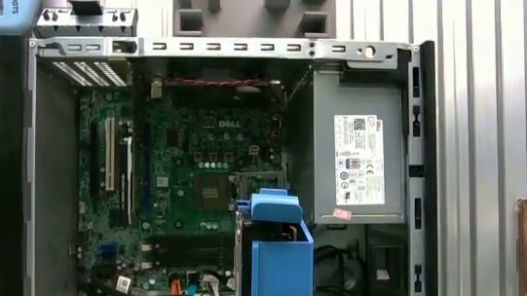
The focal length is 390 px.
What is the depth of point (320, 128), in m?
0.332
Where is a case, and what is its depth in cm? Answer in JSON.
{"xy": [224, 46], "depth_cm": 31.4}
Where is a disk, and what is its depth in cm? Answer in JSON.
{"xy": [282, 265], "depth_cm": 12.4}
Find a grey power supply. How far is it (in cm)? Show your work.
Location: (360, 157)
Opposite edges: (348, 221), (354, 69)
Size in the image = sqrt((354 - 348)^2 + (221 - 69)^2) = 152 px
Real size ≈ 13.0 cm
Distance from the camera = focal length * real size / size in the image = 390 * 13.0 / 152 = 33.4 cm
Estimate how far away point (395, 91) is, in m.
0.336
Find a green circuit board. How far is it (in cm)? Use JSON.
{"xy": [196, 168], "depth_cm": 46.7}
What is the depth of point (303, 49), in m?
0.317
